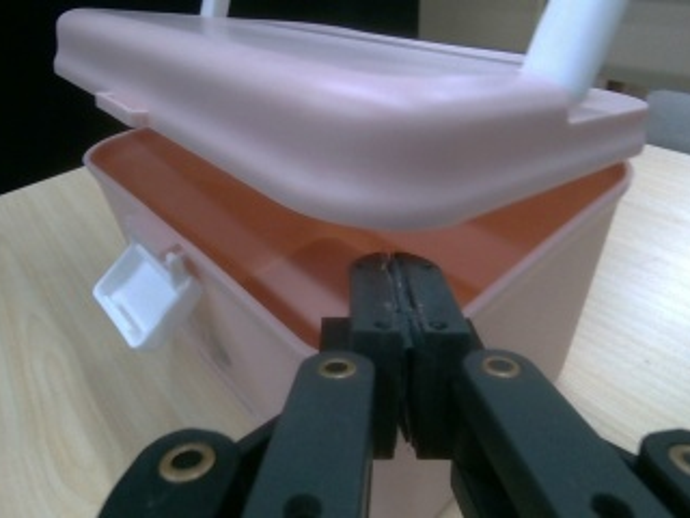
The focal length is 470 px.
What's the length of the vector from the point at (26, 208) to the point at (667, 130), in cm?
217.8 centimetres
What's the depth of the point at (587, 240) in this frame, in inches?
Roughly 6.6 inches.
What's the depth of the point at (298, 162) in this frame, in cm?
Estimated at 8.9 centimetres.
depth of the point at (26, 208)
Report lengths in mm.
Roughly 463 millimetres.
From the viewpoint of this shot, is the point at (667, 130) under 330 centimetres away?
yep
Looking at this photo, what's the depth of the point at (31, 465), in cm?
Maybe 24.0 centimetres.
